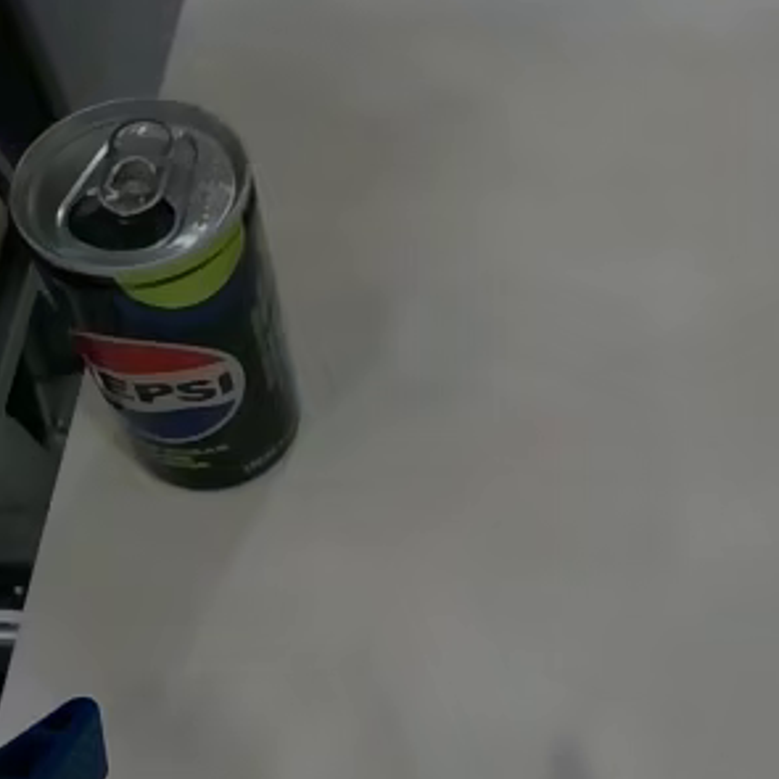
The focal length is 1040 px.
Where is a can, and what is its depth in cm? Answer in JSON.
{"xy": [157, 249], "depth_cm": 21.5}
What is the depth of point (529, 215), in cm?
35.8
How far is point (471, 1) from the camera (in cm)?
41.5
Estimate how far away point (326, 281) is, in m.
0.337
